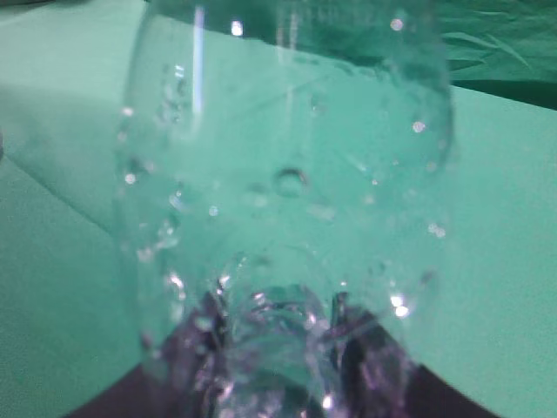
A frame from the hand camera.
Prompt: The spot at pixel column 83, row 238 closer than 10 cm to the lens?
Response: no

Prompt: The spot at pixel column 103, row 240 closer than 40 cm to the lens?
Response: yes

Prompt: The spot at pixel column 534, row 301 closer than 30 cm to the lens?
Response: yes

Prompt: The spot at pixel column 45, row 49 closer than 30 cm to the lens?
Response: no

